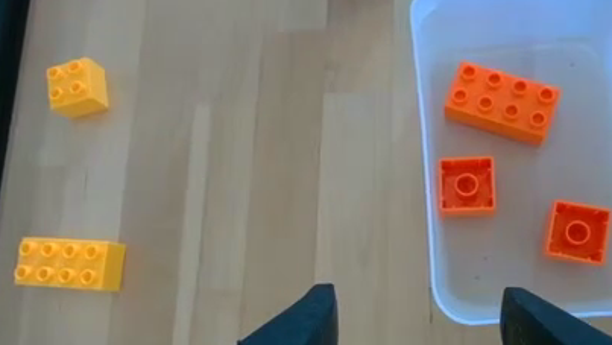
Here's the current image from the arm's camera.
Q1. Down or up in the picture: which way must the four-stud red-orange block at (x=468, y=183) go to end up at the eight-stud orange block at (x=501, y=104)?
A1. up

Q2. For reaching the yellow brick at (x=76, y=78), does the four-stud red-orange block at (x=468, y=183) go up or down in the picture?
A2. up

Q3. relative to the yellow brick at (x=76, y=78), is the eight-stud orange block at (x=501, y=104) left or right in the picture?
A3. right

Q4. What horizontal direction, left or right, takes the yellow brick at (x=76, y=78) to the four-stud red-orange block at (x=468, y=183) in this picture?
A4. right

